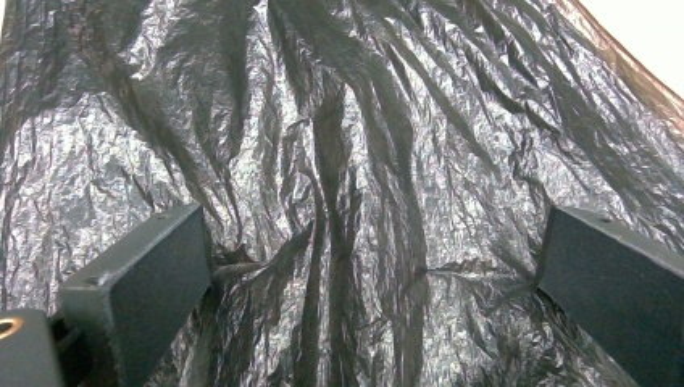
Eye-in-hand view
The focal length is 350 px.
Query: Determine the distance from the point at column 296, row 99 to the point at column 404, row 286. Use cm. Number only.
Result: 7.9
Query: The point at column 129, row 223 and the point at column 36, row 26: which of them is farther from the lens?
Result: point at column 36, row 26
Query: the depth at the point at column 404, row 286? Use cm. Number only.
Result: 10.8
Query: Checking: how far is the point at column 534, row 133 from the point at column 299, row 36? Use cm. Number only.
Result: 10.2
